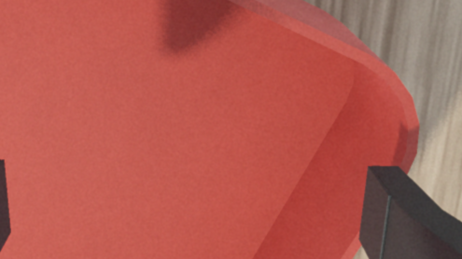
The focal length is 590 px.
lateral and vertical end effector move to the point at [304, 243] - 41 mm to the right, 36 mm down.
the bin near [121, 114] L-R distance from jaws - 25 mm to the left.
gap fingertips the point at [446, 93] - 125 mm.
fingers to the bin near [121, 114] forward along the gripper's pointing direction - 79 mm.
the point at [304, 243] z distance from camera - 202 mm.
